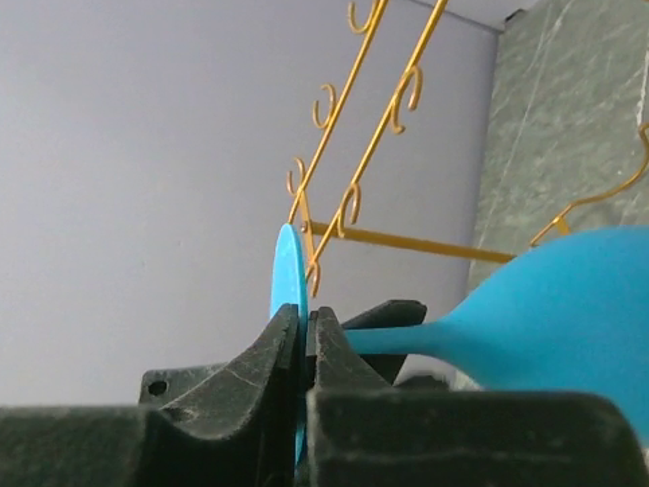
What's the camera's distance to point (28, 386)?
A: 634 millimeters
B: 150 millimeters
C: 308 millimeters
A

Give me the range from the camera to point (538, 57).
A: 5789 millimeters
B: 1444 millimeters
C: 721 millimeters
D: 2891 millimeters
C

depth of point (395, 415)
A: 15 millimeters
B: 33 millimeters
B

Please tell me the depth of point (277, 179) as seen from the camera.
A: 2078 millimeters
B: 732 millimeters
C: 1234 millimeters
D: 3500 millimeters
B

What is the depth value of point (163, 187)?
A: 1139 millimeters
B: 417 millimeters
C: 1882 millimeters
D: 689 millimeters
D

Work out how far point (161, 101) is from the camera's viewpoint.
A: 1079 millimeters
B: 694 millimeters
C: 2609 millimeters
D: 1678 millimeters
B

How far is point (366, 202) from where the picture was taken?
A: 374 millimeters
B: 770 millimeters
B

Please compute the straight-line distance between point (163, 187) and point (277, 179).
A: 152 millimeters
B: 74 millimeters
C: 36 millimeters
A

